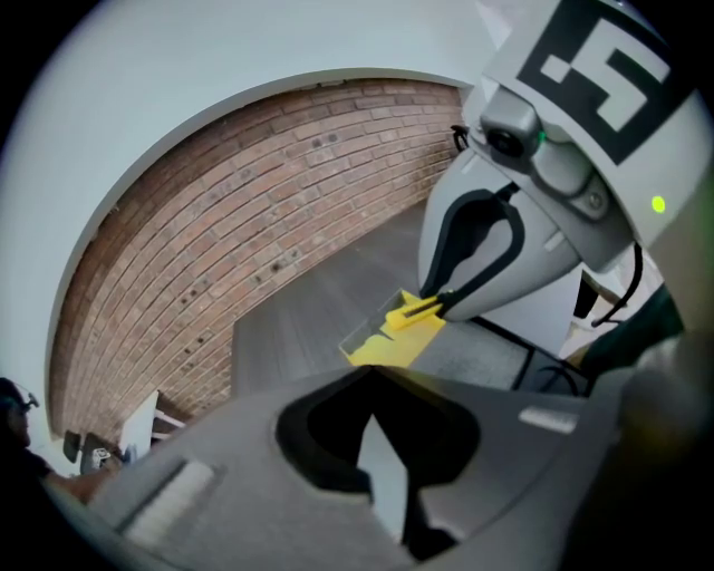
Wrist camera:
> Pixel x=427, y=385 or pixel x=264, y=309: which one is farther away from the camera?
pixel x=264, y=309
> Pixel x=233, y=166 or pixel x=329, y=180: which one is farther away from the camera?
pixel x=329, y=180
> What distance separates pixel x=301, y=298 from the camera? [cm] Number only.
57.1
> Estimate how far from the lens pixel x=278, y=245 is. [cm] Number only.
60.6
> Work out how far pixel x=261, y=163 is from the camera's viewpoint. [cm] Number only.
45.5
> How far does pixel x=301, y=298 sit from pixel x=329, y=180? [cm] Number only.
47.0
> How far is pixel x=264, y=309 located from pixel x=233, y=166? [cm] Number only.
52.7
